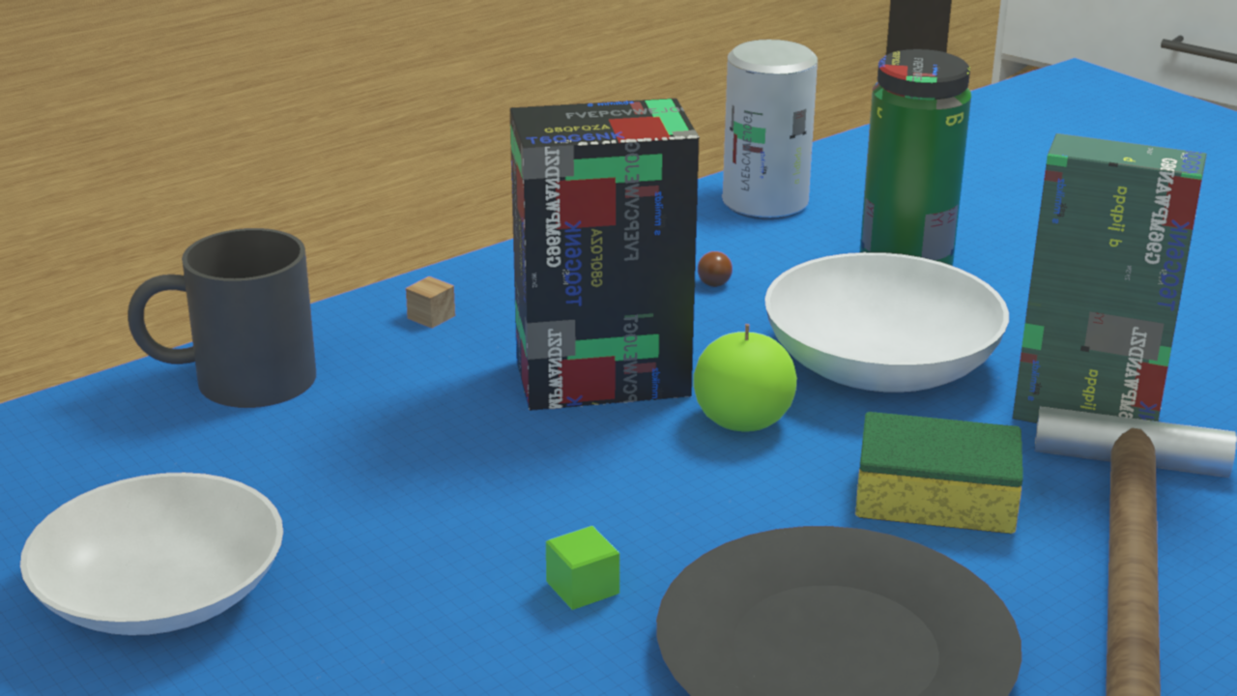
Input: Which one is farther, camera-wise: the sponge at (940,473) or the jar? Answer in a sentence.
Output: The jar is the farther one.
Input: Tell me the distance from the viewpoint to the box at (604,251). Measure in inches. Tell me briefly.
Output: 40.4 in from the camera.
Input: Next: overall length of the jar. Measure in inches. Tell me briefly.
Output: Looks like 5.5 in.
Input: Please work out how wide the box at (604,251) is. Measure in inches. Tell me briefly.
Output: Close to 4.3 in.
Input: what length is the can
Measure in inches. Tell me briefly.
Output: 5.2 in, roughly.
Input: For the jar, is its width over 2 in? True or false?
Output: true
Input: I'm curious how wide the can is. Measure in inches. Answer in a sentence.
Output: I'd estimate 2.5 in.
